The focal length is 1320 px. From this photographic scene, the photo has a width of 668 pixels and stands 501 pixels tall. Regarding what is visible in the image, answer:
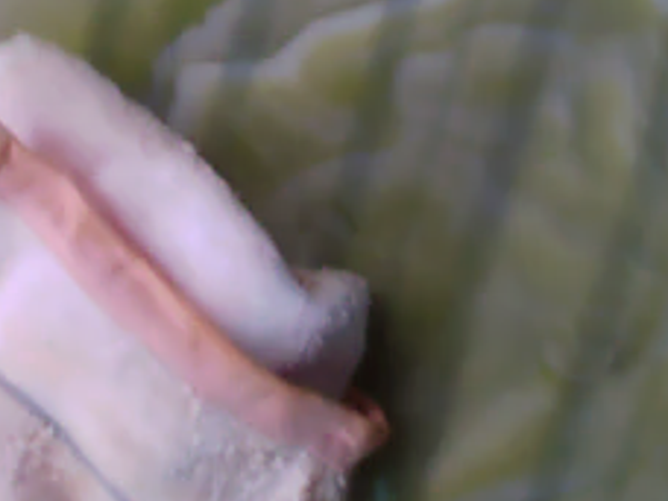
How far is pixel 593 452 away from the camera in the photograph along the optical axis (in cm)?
38.1

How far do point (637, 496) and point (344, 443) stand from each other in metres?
0.10

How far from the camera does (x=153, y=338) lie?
1.120ft

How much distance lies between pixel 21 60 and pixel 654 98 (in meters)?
0.17

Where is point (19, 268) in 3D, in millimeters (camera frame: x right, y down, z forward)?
(-83, 5, 348)

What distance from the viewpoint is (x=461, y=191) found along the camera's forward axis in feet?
1.25

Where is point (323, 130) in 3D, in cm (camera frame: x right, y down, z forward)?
(-0.3, -3.4, 38.1)

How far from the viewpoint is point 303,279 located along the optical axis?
0.36 metres

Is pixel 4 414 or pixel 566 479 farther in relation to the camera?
pixel 566 479

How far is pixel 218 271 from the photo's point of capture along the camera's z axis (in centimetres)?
34.0

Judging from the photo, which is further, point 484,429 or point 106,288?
point 484,429

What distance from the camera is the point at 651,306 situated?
37.8 cm

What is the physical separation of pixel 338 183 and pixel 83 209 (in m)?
0.08

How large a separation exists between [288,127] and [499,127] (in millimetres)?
60

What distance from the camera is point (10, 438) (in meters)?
0.35

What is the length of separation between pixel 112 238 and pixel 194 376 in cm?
4.1

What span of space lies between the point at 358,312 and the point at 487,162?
0.06 meters

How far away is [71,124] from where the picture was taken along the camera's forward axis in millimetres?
343

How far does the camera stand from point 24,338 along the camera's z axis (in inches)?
13.76

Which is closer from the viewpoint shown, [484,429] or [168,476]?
[168,476]

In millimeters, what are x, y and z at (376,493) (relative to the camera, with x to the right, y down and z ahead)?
(13, 72, 385)
